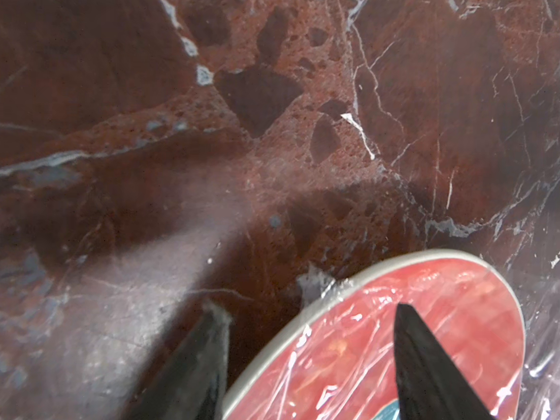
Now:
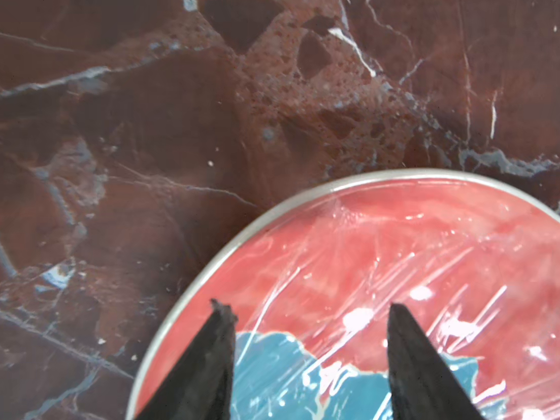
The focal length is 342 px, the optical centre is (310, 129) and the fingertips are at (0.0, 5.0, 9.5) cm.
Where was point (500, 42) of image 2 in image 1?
[460, 130]
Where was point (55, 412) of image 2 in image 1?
out of view
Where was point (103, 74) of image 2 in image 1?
[75, 161]
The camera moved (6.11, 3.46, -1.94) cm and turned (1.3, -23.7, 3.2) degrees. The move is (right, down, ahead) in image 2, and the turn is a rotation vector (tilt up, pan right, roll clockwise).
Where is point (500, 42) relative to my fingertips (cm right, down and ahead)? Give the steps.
Same point in image 1: (460, 130)
Lens distortion: small
Corrected for the turn = (460, 130) rotated by (-1.3, 23.7, -3.2) degrees = (682, 123)
Parallax in x = 682 - 500 = 182 px
Pixels from centre = 682 - 310 = 372 px
Depth = (focal length * move right - pixels from centre * move ahead) / parallax = (342 * 6.11 - 372 * (-1.94)) / 182 = (2089.62 - (-721.68)) / 182 = 2811.3 / 182 = 15.4 cm
Right of the camera ≈ 8.6 cm
Down from the camera ≈ -3.7 cm
Offset = (right, down, depth) - fingertips = (8.6, -3.7, 15.4) - (0.0, 5.0, 9.5) = (8.6, -8.7, 5.9) cm
Between the fingers? no
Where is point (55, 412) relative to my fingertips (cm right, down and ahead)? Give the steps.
Same point in image 1: out of view, so can't triangulate
Estimated depth ≈ 15.0 cm
Right of the camera ≈ -11.2 cm
Down from the camera ≈ 11.6 cm
Offset = (right, down, depth) - fingertips = (-11.2, 11.6, 15.0) - (0.0, 5.0, 9.5) = (-11.2, 6.6, 5.5) cm
Between the fingers? no
